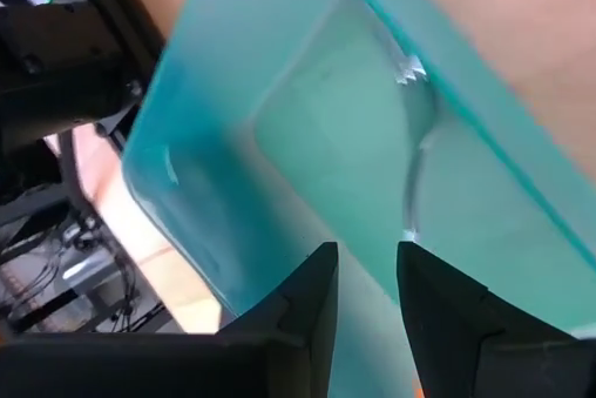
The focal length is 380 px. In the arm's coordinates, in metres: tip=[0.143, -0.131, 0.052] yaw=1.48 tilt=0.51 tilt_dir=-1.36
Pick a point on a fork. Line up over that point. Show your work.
Fork: pixel (413, 105)
Spot straight below the gripper: (428, 169)
Offset right in the image ~ -0.010 m
Offset up in the image ~ 0.027 m
Image right, in the arm's axes = (cos(yaw), sin(yaw)) = (cos(1.48), sin(1.48)) = (0.091, 0.996)
Image up, in the arm's axes = (-sin(yaw), cos(yaw)) = (-0.996, 0.091)
Move = offset right * image right + offset up * image up = -0.010 * (0.091, 0.996) + 0.027 * (-0.996, 0.091) = (-0.028, -0.008) m
New position = tip + move = (0.143, -0.131) + (-0.028, -0.008) = (0.115, -0.139) m
Distance to move = sqrt((-0.028)**2 + (-0.008)**2) = 0.029 m
Lined up before the move (within 0.02 m)? 0.029 >= 0.02, so no
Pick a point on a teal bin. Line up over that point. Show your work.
Teal bin: pixel (303, 128)
Spot straight below the gripper: (428, 169)
Offset right in the image ~ -0.060 m
Offset up in the image ~ 0.010 m
Image right, in the arm's axes = (cos(yaw), sin(yaw)) = (cos(1.48), sin(1.48)) = (0.091, 0.996)
Image up, in the arm's axes = (-sin(yaw), cos(yaw)) = (-0.996, 0.091)
Move = offset right * image right + offset up * image up = -0.060 * (0.091, 0.996) + 0.010 * (-0.996, 0.091) = (-0.015, -0.059) m
New position = tip + move = (0.143, -0.131) + (-0.015, -0.059) = (0.128, -0.190) m
Distance to move = sqrt((-0.015)**2 + (-0.059)**2) = 0.061 m
Lined up before the move (within 0.02 m)? 0.061 >= 0.02, so no
